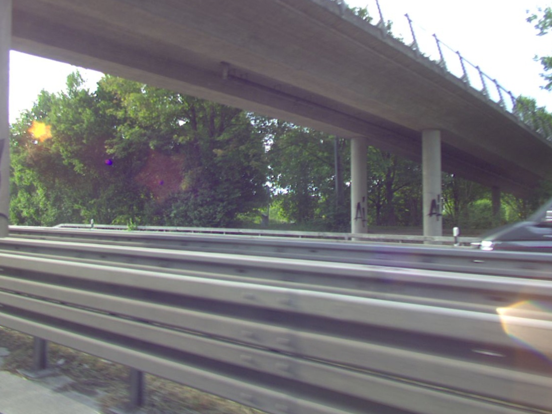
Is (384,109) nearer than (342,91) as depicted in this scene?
No

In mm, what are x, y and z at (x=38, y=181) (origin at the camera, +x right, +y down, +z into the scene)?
(-18579, -1930, 36802)

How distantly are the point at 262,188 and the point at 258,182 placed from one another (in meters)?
0.69

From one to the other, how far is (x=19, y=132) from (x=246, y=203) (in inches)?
740

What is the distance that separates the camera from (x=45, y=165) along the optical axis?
32.9 meters

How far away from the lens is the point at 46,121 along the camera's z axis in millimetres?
30481

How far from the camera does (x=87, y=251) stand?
686cm

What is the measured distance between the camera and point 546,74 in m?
21.8

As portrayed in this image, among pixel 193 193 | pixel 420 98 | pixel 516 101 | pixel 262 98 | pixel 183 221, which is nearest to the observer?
pixel 262 98

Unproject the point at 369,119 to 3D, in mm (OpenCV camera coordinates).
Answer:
(3395, -3171, 18961)

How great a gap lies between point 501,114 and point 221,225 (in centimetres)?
1298

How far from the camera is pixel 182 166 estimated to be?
26.1 meters

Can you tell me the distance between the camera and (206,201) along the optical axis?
80.6ft

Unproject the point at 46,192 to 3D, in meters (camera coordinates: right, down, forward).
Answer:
(-16.97, -1.06, 34.95)

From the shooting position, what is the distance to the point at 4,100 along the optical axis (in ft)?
21.2

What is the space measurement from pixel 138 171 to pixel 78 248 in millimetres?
22387

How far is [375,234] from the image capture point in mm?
22081

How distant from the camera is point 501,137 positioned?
21.7 m

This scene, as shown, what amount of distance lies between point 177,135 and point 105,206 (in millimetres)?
7550

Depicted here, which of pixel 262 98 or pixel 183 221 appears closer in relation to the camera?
pixel 262 98

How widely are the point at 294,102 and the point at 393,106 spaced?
298 cm

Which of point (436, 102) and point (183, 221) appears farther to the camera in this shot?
point (183, 221)

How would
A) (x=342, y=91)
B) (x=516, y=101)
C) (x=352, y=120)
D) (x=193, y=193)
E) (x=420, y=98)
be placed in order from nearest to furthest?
(x=342, y=91)
(x=420, y=98)
(x=352, y=120)
(x=516, y=101)
(x=193, y=193)
